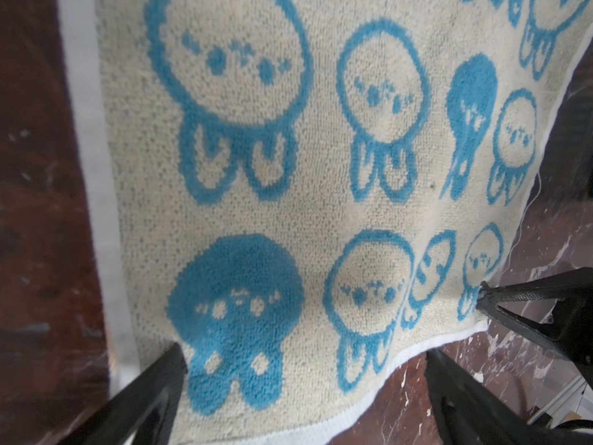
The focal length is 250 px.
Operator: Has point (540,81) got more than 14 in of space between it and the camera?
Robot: no
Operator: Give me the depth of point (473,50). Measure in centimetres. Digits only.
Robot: 11.8
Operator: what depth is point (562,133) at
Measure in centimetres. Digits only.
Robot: 20.1
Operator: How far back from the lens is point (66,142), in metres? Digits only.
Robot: 0.070
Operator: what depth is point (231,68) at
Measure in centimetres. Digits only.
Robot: 8.0
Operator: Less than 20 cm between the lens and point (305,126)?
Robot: yes
